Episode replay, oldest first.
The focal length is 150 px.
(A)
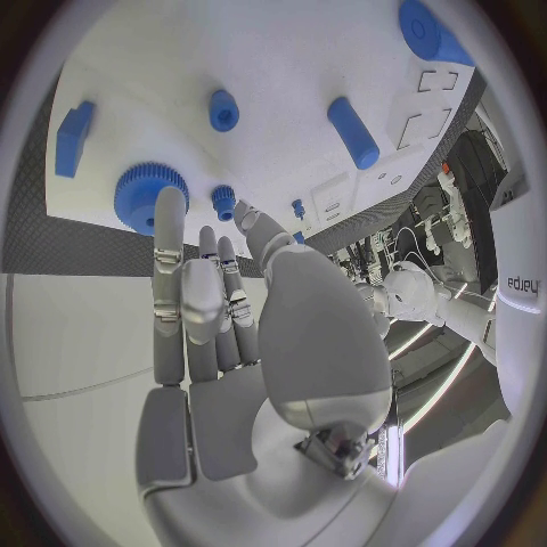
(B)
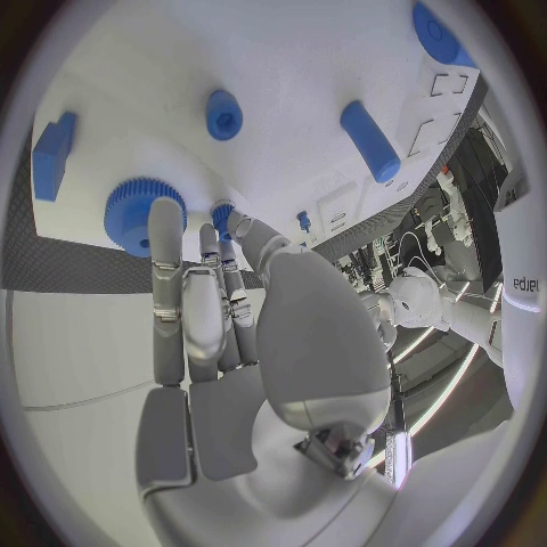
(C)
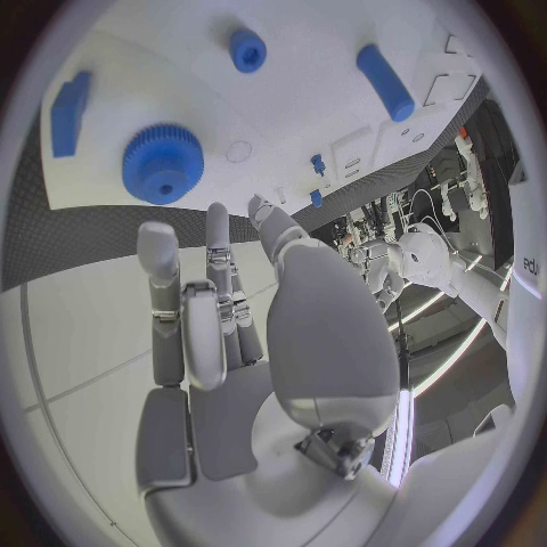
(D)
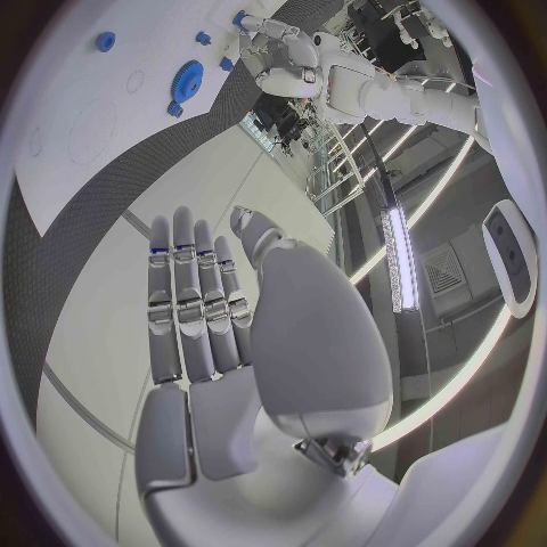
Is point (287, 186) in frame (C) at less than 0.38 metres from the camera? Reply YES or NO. YES.
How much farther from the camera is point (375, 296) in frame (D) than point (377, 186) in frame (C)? 1.952 metres.
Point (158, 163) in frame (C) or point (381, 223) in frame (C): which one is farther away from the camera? Point (381, 223) in frame (C).
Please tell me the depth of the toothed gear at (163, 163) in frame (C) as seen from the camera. About 0.073 metres.
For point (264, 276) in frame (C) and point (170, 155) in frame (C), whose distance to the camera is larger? Point (264, 276) in frame (C).
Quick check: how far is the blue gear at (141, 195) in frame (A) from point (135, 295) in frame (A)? About 1.228 metres.
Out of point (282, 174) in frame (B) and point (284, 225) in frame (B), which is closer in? Point (282, 174) in frame (B).
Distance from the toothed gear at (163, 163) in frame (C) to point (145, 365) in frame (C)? About 1.321 metres.
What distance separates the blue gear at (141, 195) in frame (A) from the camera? About 0.079 metres.
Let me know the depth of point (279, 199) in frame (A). About 0.179 metres.
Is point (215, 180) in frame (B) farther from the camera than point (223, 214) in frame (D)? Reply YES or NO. NO.
